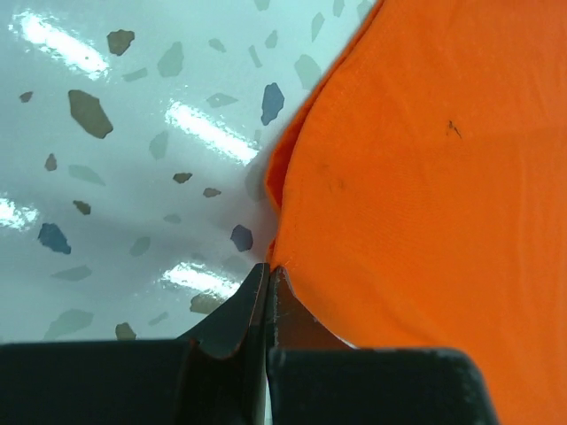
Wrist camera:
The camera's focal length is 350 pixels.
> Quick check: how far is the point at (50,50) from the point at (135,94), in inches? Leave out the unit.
1.3
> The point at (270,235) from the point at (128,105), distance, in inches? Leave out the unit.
3.8
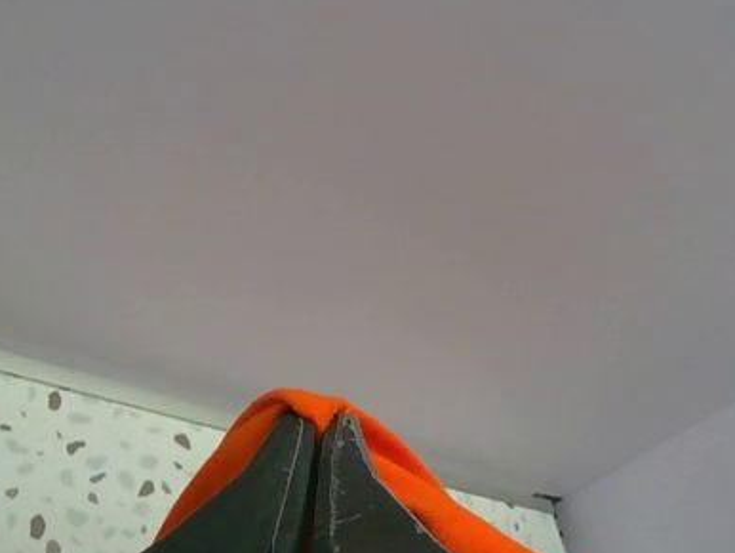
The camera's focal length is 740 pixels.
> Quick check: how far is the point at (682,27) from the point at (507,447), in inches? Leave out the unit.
22.8
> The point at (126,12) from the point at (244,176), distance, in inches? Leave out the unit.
5.8
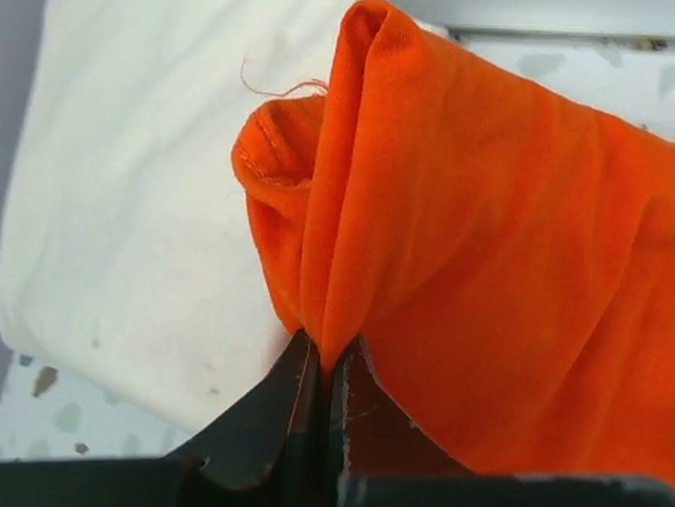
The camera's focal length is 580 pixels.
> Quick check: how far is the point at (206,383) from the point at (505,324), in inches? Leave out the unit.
5.1
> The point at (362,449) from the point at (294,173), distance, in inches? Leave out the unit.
3.6
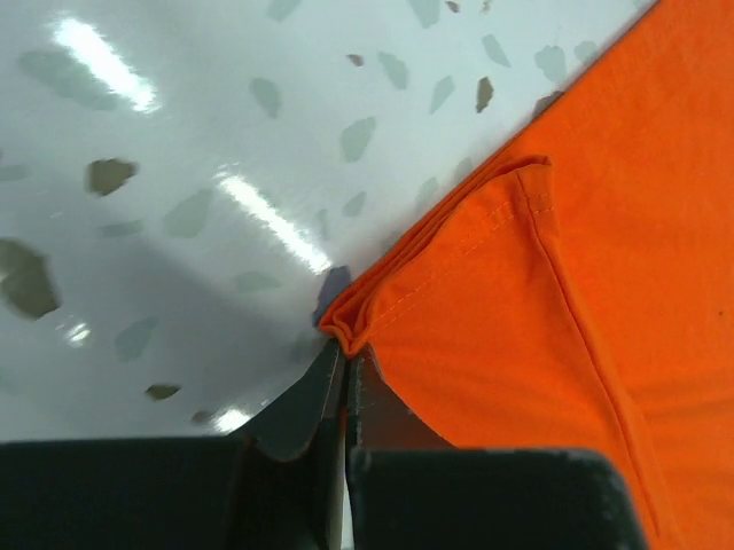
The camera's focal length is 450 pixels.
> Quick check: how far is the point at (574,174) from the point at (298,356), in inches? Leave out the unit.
5.3
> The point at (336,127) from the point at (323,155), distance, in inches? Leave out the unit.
0.4
